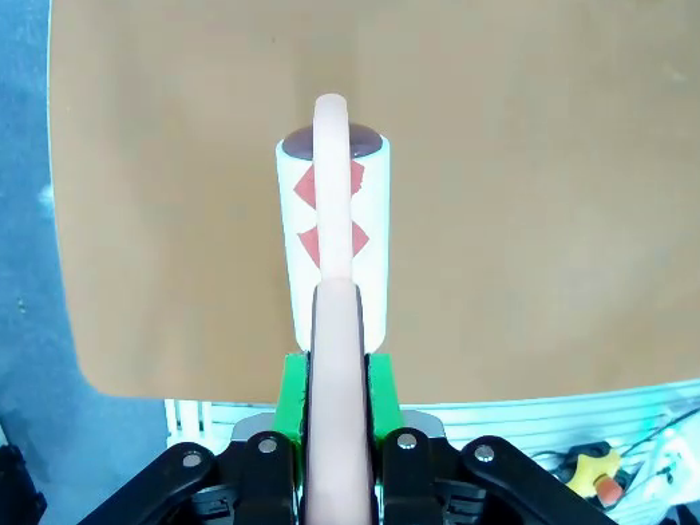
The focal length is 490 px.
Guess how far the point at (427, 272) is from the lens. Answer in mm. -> 438 millimetres.
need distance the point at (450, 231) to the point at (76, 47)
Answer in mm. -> 356 millimetres.
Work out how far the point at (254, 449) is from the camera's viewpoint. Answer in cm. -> 10.5 centimetres.
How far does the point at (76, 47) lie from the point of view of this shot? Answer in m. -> 0.322 metres.
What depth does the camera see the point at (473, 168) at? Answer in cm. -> 40.4 centimetres.
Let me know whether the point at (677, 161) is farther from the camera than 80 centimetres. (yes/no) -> No.
